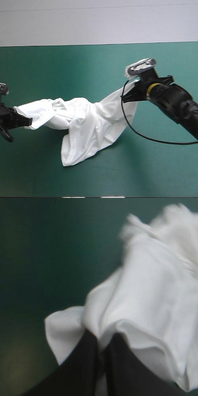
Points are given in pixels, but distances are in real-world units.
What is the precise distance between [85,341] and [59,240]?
0.982 feet

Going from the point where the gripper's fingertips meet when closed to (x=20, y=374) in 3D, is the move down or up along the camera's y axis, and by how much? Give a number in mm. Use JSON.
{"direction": "down", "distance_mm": 96}

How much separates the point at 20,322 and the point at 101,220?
22.7cm

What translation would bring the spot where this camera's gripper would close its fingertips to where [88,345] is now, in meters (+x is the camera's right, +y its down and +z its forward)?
(-0.007, -0.004, -0.028)

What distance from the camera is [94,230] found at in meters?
0.363

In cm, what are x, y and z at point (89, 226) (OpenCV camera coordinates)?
(-1.8, -12.9, 36.5)

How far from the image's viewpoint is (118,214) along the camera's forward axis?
36.6 cm

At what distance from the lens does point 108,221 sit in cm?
36.4

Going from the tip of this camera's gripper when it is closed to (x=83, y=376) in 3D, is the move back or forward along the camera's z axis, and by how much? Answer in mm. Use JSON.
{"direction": "back", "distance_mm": 51}

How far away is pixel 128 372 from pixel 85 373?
0.049 feet

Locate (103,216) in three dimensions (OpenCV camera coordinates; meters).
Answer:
(0.008, -0.147, 0.367)

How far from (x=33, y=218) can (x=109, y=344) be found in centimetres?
34.3

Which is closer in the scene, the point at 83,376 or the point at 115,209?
the point at 83,376

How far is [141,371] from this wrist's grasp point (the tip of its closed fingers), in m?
0.049

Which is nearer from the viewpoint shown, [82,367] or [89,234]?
[82,367]

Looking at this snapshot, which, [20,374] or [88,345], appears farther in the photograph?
[20,374]

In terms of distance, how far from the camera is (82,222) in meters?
0.367

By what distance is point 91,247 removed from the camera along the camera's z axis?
1.173ft

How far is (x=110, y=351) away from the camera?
3.53 inches

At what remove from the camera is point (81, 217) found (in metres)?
0.368

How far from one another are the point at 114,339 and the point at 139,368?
24mm

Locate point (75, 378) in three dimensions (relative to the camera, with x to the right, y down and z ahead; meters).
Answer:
(-0.008, 0.027, 0.069)

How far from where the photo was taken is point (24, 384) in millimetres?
328

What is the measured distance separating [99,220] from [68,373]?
0.337 m

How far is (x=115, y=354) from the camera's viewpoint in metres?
0.087
